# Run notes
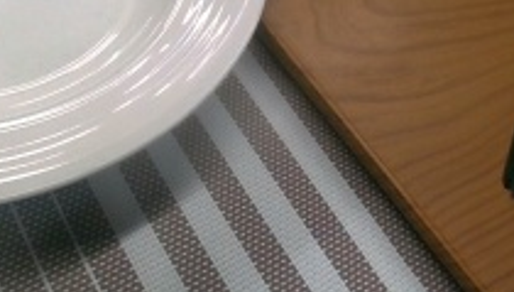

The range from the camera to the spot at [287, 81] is 20.7 centimetres.
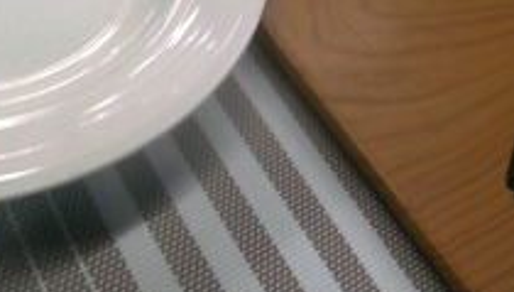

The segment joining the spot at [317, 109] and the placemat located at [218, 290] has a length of 7.5 centimetres.
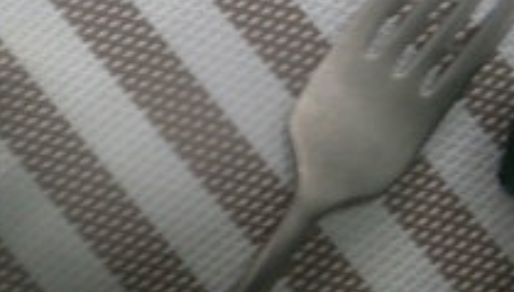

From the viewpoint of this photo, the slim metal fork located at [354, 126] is 9.8 centimetres away.
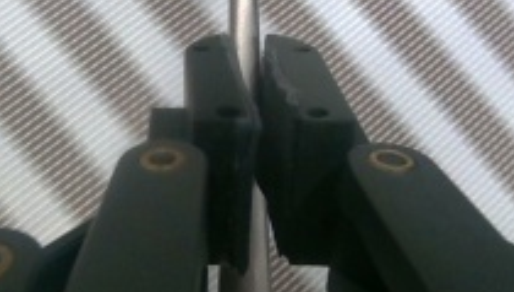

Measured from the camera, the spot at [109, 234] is 6.3 centimetres away.
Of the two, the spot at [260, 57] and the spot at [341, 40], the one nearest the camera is the spot at [260, 57].
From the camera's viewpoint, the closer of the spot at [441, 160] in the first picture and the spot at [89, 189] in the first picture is the spot at [89, 189] in the first picture.
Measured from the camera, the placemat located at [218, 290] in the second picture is 16.5 centimetres away.
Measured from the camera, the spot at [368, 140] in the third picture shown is 9.8 centimetres away.
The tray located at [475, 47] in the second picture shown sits 23.2 centimetres from the camera.
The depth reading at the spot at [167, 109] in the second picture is 15.3 centimetres.
